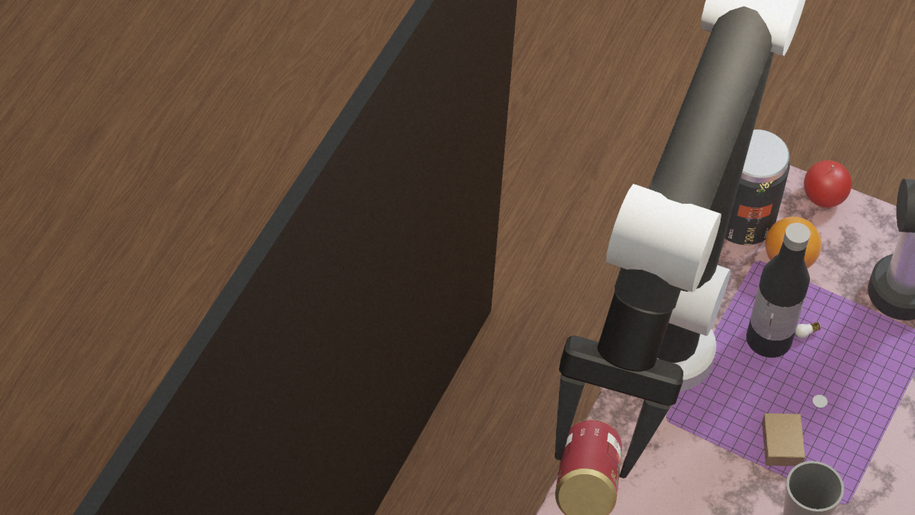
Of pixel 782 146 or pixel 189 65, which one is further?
pixel 189 65

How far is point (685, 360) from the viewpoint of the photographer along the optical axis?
9.136ft

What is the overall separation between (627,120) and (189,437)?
1650mm

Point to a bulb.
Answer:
(806,330)

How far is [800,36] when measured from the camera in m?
4.03

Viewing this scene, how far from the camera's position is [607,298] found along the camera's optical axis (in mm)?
3674

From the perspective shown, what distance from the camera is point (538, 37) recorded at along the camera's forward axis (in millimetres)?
4005

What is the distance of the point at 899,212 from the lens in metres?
2.76

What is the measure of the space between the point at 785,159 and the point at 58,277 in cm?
137.4

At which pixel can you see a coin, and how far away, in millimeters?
[820, 401], 2795 millimeters

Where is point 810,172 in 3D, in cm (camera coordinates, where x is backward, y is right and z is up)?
(-295.5, 47.3, 11.5)

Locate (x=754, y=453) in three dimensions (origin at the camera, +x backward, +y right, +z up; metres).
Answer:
(-2.749, 0.371, -0.245)

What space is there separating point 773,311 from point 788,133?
1.19m

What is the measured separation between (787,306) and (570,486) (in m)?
0.52

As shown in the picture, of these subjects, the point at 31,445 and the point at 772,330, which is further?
the point at 31,445

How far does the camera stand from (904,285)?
284.1 cm

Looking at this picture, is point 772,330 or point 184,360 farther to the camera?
point 772,330

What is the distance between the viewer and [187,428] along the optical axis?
2409 millimetres

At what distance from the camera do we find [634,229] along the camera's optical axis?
225.2cm
